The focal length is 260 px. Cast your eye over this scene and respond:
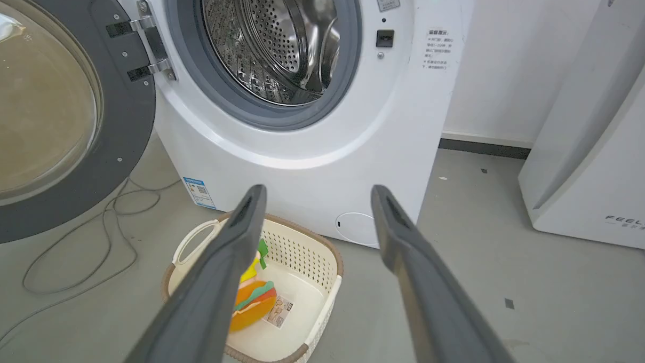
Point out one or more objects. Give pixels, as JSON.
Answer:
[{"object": "cable", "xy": [79, 254]}]

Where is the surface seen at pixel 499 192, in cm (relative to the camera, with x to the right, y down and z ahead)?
(52.0, 3.3, 78.3)

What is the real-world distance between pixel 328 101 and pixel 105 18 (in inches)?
14.73

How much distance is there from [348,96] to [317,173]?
0.168 m

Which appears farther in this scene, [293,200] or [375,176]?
[293,200]

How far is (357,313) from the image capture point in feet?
1.799

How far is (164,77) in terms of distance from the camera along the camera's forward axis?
1.663 feet

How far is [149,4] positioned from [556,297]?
3.167 ft

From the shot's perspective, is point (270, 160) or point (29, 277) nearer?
point (270, 160)

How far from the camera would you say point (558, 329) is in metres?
0.501

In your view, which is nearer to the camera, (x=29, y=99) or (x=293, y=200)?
(x=29, y=99)

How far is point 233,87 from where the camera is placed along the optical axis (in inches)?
21.53

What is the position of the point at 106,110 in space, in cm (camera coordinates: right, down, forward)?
(-36.3, -12.0, 41.8)

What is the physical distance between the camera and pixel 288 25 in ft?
2.357

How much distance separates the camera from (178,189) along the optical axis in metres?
0.875

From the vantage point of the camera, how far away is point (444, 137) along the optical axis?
0.929 m

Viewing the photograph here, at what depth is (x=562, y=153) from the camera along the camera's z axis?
0.574 meters

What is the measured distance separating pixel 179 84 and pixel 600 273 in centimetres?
99.5
